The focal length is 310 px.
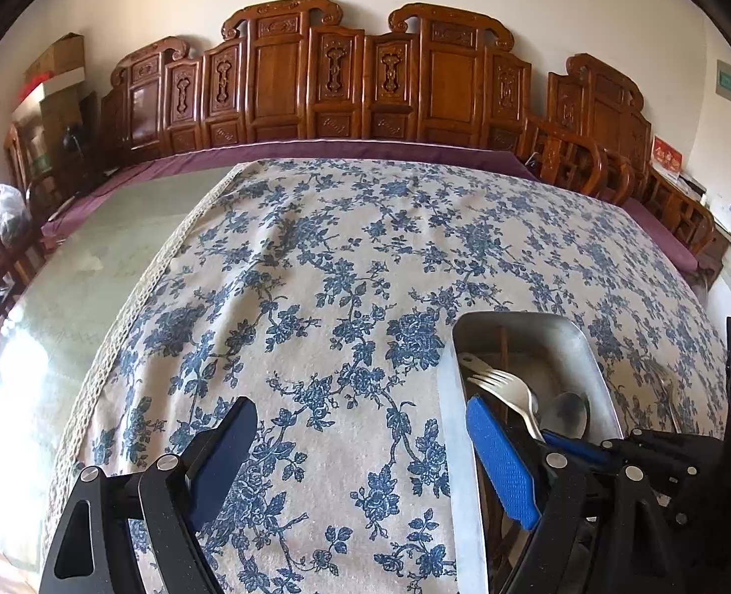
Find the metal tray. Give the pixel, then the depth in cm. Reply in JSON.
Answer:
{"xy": [455, 426], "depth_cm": 17.7}

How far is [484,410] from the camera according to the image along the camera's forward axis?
10.3cm

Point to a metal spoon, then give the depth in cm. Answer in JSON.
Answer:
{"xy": [564, 414], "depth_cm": 17.9}

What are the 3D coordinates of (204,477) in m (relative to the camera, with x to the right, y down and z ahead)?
(-0.047, 0.052, 0.069)

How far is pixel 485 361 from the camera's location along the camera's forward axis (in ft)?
0.795

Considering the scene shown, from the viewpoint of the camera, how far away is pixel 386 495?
0.554ft

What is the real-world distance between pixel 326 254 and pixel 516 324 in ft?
0.706

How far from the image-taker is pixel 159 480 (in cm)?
5.9

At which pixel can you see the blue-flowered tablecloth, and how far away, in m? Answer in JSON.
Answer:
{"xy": [313, 277], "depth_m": 0.320}

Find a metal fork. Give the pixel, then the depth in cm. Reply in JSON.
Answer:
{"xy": [507, 392], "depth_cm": 17.1}

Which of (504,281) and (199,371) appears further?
(504,281)

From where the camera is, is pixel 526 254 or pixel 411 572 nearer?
pixel 411 572

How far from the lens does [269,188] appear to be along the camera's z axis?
1.550 feet

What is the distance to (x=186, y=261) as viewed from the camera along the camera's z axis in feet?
1.107

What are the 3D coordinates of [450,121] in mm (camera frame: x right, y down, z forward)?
(345, -718, 1065)

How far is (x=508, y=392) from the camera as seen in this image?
0.559 ft

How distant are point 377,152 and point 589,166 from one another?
70.4 cm

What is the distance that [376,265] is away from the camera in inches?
13.16

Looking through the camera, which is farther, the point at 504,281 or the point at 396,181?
the point at 396,181

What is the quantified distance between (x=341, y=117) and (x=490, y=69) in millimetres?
665

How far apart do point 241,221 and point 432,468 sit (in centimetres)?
38.9
